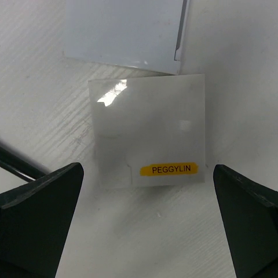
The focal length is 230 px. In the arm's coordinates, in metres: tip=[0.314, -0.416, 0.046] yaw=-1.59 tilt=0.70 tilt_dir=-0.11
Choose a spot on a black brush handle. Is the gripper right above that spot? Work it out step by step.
Black brush handle: at (2, 159)
Spot straight below the gripper: (147, 164)
Error right in the picture ≈ -0.102 m
Error up in the picture ≈ 0.003 m
Picture right, in the arm's axes = (cos(yaw), sin(yaw)) = (cos(-1.59), sin(-1.59)) = (-0.019, -1.000)
Picture up, in the arm's axes = (-sin(yaw), cos(yaw)) = (1.000, -0.019)
Move = error right × picture right + error up × picture up = -0.102 × (-0.019, -1.000) + 0.003 × (1.000, -0.019) = (0.005, 0.102) m
Target = tip + move = (0.314, -0.416) + (0.005, 0.102) = (0.319, -0.314) m
Distance to move = √(0.005² + 0.102²) = 0.102 m
Lined up (within 0.02 m)? 0.102 ≥ 0.02, so no
